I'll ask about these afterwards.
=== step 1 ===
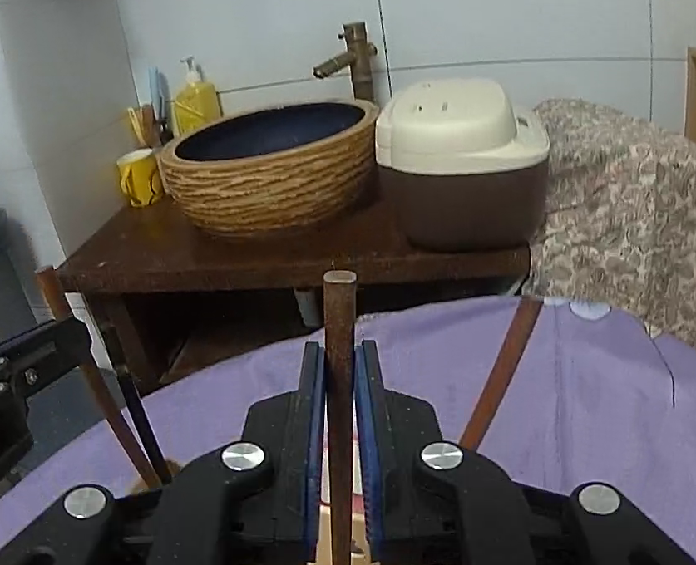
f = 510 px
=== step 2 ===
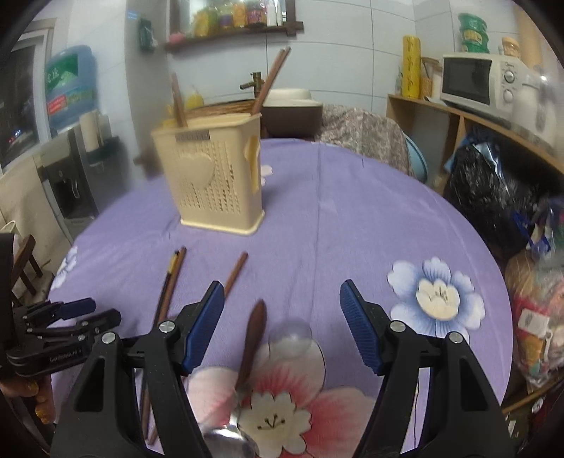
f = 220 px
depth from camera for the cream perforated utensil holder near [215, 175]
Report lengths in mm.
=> about 251 mm
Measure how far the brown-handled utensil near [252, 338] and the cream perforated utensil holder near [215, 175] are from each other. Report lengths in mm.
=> about 188 mm
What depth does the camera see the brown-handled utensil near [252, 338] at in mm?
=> about 173 mm
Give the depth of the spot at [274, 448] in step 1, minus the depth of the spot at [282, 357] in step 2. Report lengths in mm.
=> -78 mm
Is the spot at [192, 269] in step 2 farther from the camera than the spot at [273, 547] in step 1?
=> yes
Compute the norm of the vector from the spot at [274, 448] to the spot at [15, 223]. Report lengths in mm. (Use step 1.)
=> about 969 mm
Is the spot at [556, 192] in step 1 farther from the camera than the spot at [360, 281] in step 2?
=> yes
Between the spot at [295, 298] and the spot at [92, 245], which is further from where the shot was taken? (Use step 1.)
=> the spot at [295, 298]
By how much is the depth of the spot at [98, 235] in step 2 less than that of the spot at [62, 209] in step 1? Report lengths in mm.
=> 528 mm
